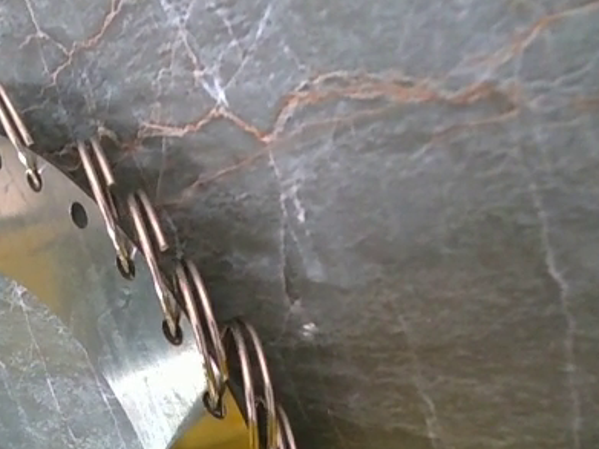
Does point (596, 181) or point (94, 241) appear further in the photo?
point (94, 241)

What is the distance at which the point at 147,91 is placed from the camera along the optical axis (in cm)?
8.9

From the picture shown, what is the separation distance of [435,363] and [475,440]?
0.034ft

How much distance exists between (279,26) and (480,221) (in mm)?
33

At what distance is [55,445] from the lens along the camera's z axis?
0.132 metres

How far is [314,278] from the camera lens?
8.0cm

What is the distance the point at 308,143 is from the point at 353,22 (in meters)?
0.015

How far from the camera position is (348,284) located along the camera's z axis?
78 mm

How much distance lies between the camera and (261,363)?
0.085 metres

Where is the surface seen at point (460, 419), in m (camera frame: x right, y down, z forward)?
(0.020, 0.024, 0.074)

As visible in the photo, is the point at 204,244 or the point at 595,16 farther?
the point at 204,244

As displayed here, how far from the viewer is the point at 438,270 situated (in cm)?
7.1

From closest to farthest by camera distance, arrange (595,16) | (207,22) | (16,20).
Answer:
1. (595,16)
2. (207,22)
3. (16,20)

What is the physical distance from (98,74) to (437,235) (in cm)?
5.9

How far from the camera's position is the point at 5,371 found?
13.7 cm

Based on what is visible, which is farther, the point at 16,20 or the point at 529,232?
the point at 16,20

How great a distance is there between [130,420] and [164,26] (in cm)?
6.8

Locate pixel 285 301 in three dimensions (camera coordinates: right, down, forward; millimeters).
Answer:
(-2, 11, 84)

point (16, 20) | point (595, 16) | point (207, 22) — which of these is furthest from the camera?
point (16, 20)

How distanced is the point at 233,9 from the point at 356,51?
0.018 m

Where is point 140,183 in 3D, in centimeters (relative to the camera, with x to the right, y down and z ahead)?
(-2.6, -0.7, 9.5)

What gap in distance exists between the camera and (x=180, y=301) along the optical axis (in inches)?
3.46

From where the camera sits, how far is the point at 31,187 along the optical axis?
0.102 meters
